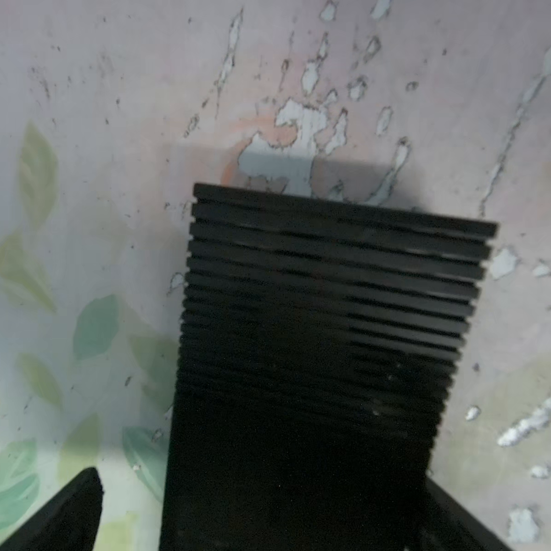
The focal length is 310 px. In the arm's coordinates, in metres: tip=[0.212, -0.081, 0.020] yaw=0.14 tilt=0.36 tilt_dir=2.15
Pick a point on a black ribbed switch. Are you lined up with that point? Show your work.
Black ribbed switch: at (318, 334)
Going straight down, the gripper lands at: (243, 480)
Offset right in the image ≈ 0.020 m
Offset up in the image ≈ 0.046 m
Image right, in the arm's axes = (cos(yaw), sin(yaw)) = (cos(0.14), sin(0.14)) = (0.990, 0.140)
Image up, in the arm's axes = (-sin(yaw), cos(yaw)) = (-0.140, 0.990)
Move = offset right × image right + offset up × image up = 0.020 × (0.990, 0.140) + 0.046 × (-0.140, 0.990) = (0.013, 0.048) m
Goal = tip + move = (0.212, -0.081) + (0.013, 0.048) = (0.225, -0.033) m
Length of the move = √(0.013² + 0.048²) = 0.050 m
Lined up (within 0.02 m)? 0.050 ≥ 0.02, so no
